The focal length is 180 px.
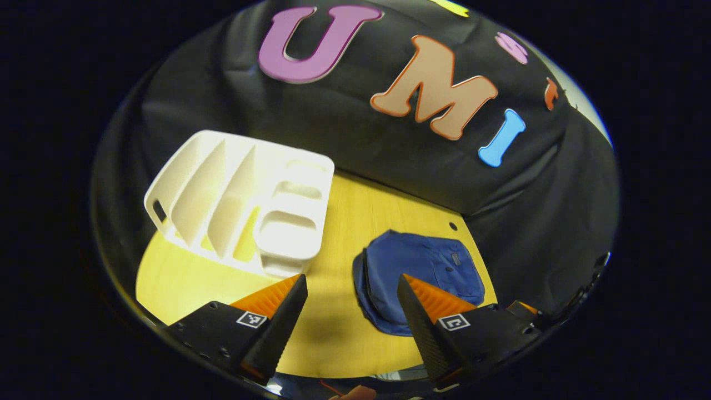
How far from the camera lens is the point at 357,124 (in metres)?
0.461

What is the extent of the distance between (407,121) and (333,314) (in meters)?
0.581

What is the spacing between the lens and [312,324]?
264 millimetres

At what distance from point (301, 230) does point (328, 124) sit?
36.2cm

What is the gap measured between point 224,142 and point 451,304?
0.467 metres

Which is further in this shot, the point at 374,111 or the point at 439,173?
the point at 439,173

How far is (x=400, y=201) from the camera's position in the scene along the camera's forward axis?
28.31 inches

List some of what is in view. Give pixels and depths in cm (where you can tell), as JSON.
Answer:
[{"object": "schoolbag", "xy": [422, 272]}, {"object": "white bookshelf", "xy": [239, 214], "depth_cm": 35.7}]

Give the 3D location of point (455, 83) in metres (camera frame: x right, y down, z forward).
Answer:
(0.276, -0.375, 0.324)

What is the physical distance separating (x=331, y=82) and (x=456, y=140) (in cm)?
44.1

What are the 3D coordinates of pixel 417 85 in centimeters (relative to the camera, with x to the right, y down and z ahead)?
(16.1, -34.4, 34.4)

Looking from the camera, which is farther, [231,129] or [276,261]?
[231,129]

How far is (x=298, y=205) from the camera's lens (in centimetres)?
29.0

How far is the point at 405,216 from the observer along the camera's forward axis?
65.5cm

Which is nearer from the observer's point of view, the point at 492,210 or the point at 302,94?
the point at 302,94

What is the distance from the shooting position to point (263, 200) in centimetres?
43.1

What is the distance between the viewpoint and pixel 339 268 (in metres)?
0.391

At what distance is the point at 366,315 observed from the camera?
31.6 cm
